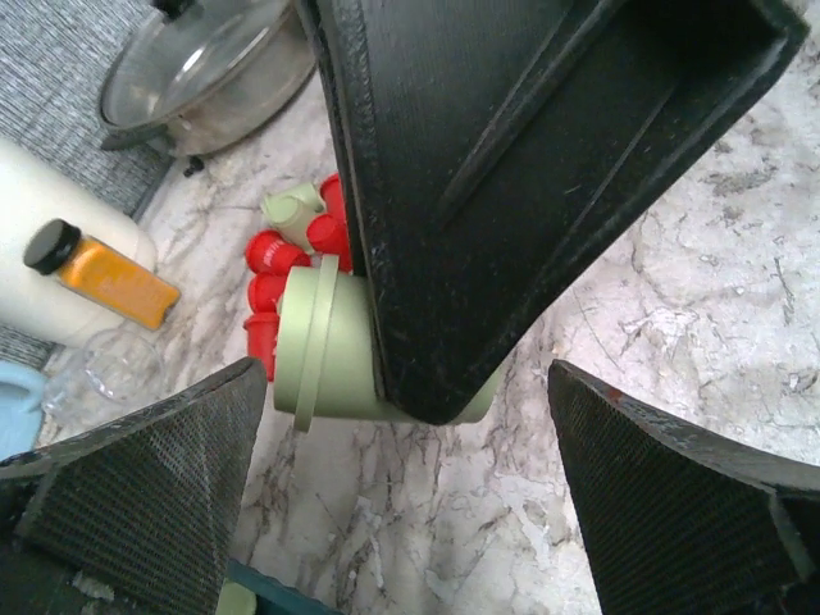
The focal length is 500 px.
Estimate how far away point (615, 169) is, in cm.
8.0
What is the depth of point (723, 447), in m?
0.082
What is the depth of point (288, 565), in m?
0.279
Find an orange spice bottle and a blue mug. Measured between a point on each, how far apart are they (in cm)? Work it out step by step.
Orange spice bottle: at (90, 268), depth ≈ 37.6 cm
Blue mug: at (21, 383), depth ≈ 39.6 cm
Offset in the image plane ≈ 11.4 cm
Depth offset = 39.6 − 37.6 = 2.0 cm
Distance = √(offset in the image plane² + depth offset²) = √(11.4² + 2.0²) = 11.6 cm
